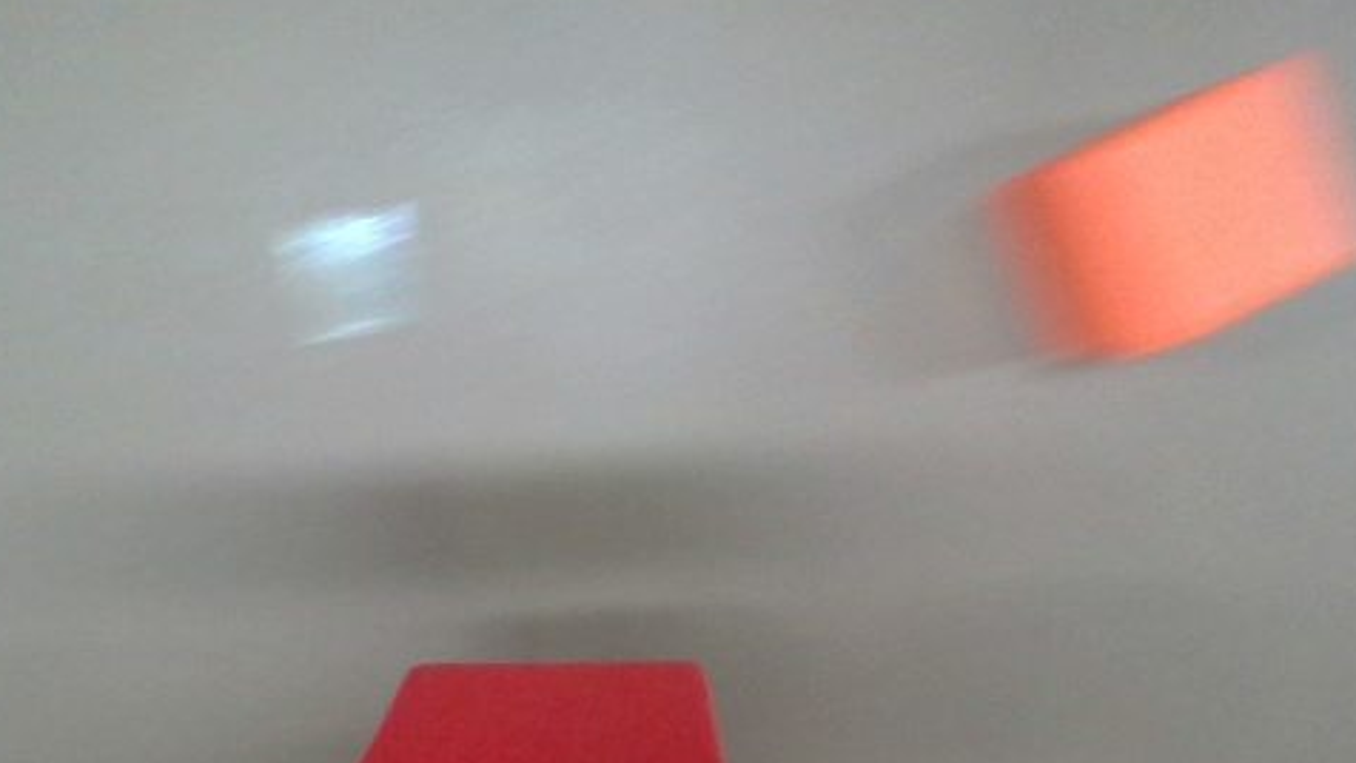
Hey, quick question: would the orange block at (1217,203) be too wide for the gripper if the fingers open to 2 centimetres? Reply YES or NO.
YES
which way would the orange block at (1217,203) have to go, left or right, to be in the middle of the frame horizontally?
left
